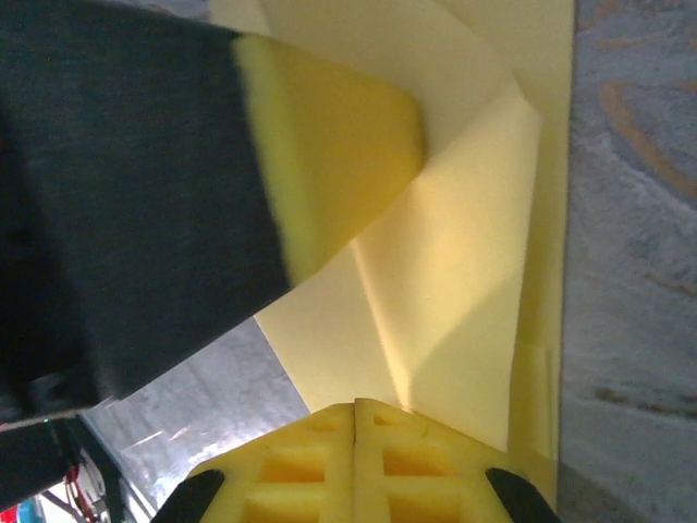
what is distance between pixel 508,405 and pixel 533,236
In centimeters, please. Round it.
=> Roughly 3cm in a straight line.
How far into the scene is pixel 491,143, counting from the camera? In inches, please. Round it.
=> Its depth is about 3in.
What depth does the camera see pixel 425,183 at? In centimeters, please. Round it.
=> Pixel 425,183 sits about 9cm away.
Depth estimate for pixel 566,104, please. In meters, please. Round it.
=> The depth is 0.07m.
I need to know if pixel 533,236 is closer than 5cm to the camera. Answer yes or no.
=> No.
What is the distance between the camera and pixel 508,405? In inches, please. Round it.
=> It's 3in away.
